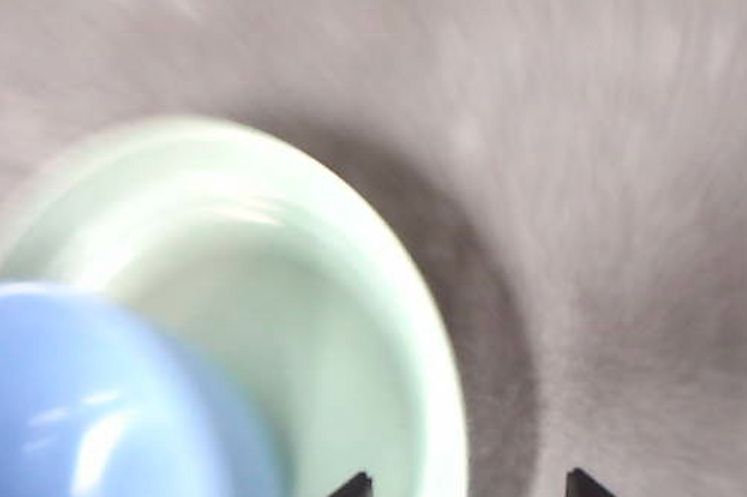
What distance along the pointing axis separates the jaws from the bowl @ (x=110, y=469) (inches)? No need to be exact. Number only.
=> 3
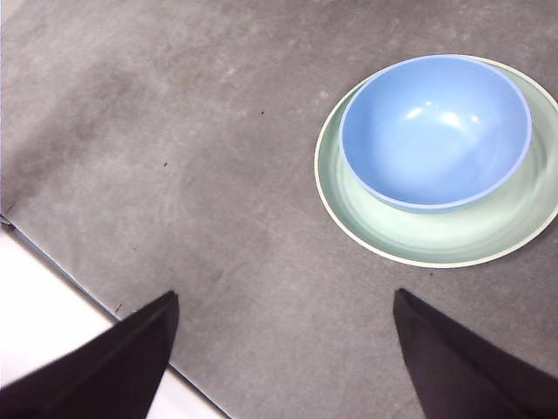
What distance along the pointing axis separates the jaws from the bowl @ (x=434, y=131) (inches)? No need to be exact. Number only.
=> 10
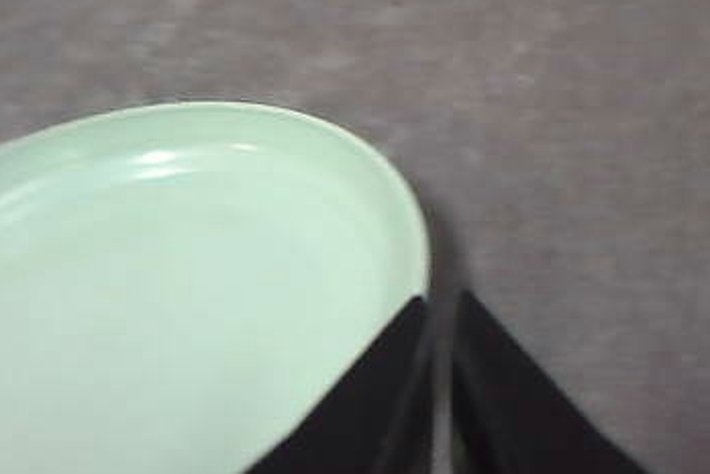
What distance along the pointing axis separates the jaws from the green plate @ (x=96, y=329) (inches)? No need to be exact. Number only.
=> 5
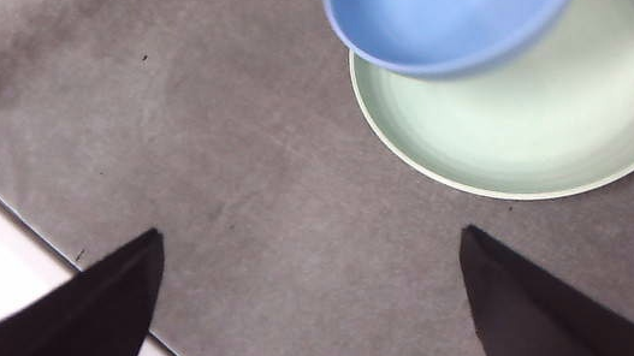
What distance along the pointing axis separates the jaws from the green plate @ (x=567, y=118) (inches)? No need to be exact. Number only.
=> 8
